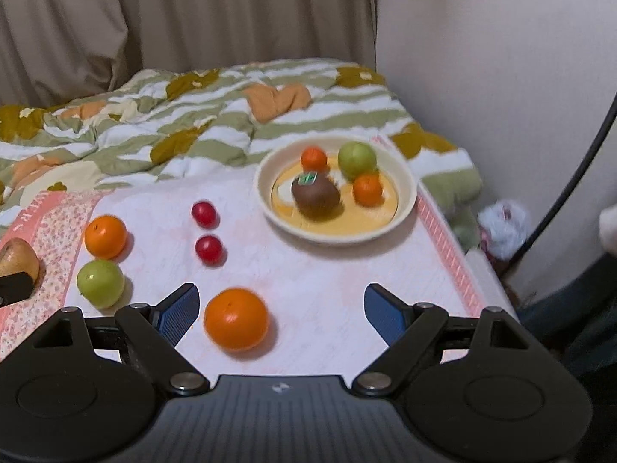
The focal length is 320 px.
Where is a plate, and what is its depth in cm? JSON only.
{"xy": [392, 164], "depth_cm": 41.6}
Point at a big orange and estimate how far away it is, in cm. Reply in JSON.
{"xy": [235, 317], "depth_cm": 25.7}
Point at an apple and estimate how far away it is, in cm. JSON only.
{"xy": [100, 280], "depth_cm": 29.2}
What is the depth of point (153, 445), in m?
0.038
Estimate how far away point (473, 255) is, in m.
0.290
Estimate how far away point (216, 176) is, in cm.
47.1
